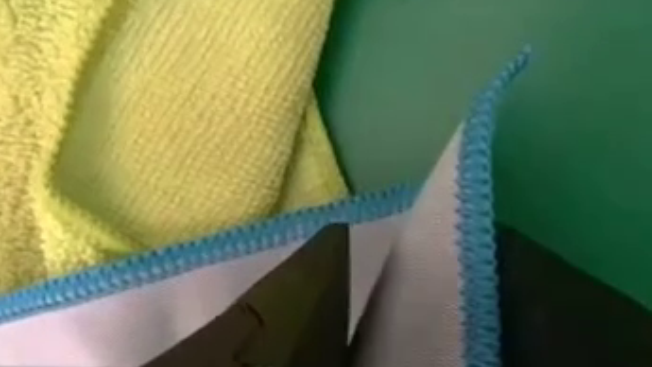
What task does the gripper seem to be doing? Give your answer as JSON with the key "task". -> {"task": "handling a cloth, perhaps to fold or move it"}
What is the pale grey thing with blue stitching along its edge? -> A piece of cloth
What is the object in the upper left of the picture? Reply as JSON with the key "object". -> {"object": "yellow cloth"}
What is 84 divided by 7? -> 12
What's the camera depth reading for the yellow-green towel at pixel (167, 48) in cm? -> 12.5 centimeters
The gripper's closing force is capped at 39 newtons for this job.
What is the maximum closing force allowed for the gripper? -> 39 newtons
